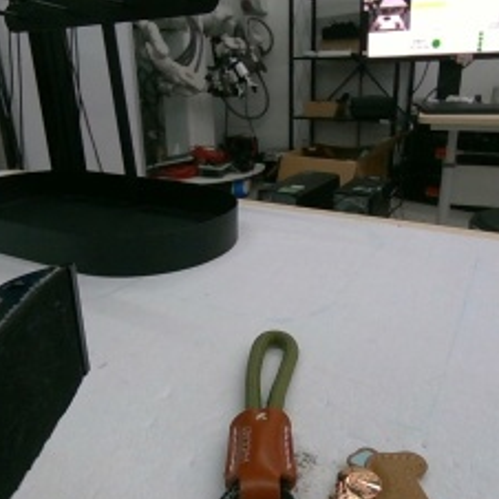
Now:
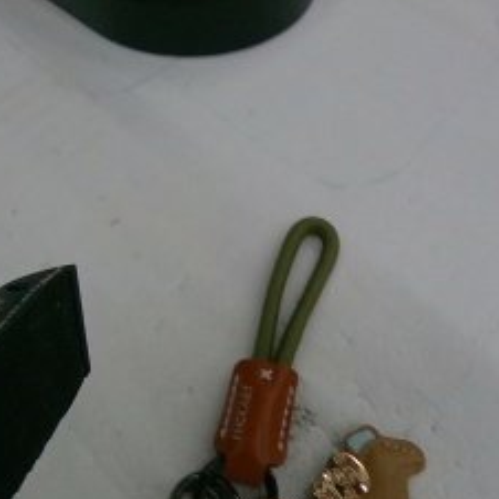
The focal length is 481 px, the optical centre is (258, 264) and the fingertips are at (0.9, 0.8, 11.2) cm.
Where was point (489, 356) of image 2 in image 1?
[446, 391]
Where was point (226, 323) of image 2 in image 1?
[214, 410]
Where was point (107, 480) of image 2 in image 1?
out of view
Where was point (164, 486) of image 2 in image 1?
out of view
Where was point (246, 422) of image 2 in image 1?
[251, 449]
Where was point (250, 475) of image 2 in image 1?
[267, 494]
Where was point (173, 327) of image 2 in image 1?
[167, 421]
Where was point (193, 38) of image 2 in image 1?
[153, 260]
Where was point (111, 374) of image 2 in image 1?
[111, 463]
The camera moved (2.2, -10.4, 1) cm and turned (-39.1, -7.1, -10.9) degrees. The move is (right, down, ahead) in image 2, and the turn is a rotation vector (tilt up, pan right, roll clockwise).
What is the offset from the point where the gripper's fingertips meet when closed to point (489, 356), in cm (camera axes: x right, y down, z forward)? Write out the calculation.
Same point in image 1: (446, 391)
Lens distortion: small
Without the rotation = (446, 391) rotated by (39.1, 7.1, 10.9) degrees = (531, 91)
Disparity in y = 91 − 356 = -265 px
Pixels from centre = 91 − 264 = -173 px
Depth = (focal length × move down − pixels from centre × move ahead) / disparity = (481 × (-10.4) − (-173) × 1) / (-265) = (-5002.4 − (-173)) / (-265) = -4829.4 / (-265) = 18.2 cm
Right of the camera = (x − centre x) × depth / focal length = (489 − 258) × 18.2 / 481 = 8.7 cm
Down from the camera = (y − centre y) × depth / focal length = (356 − 264) × 18.2 / 481 = 3.5 cm
Offset = (right, down, depth) − fingertips = (8.7, 3.5, 18.2) − (0.9, 0.8, 11.2) = (7.8, 2.7, 7.0) cm
Between the fingers? no
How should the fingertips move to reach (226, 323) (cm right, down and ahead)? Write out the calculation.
Same point in image 1: (214, 410)
Lens distortion: small
Without the rotation = (214, 410) rotated by (39.1, 7.1, 10.9) degrees = (281, 64)
Disparity in y = 64 − 323 = -259 px
Pixels from centre = 64 − 264 = -200 px
Depth = (focal length × move down − pixels from centre × move ahead) / disparity = (481 × (-10.4) − (-200) × 1) / (-259) = (-5002.4 − (-200)) / (-259) = -4802.4 / (-259) = 18.5 cm
Right of the camera = (x − centre x) × depth / focal length = (226 − 258) × 18.5 / 481 = -1.2 cm
Down from the camera = (y − centre y) × depth / focal length = (323 − 264) × 18.5 / 481 = 2.3 cm
Offset = (right, down, depth) − fingertips = (-1.2, 2.3, 18.5) − (0.9, 0.8, 11.2) = (-2.1, 1.5, 7.3) cm
Between the fingers? no
